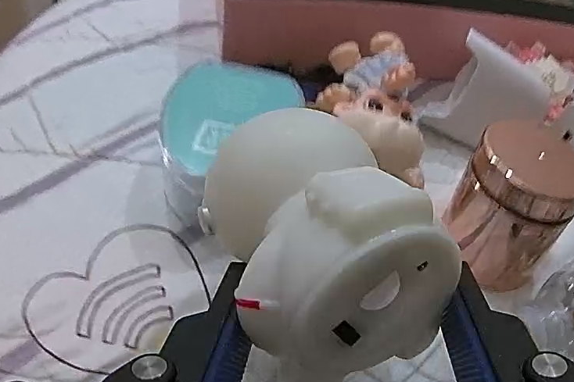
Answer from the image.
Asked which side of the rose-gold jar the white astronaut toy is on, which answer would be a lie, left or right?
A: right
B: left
A

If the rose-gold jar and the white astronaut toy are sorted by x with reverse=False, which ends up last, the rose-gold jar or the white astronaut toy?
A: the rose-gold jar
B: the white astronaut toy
A

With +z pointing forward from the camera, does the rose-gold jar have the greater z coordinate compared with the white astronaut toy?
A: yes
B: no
A

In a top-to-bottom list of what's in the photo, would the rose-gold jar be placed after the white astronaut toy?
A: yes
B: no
B

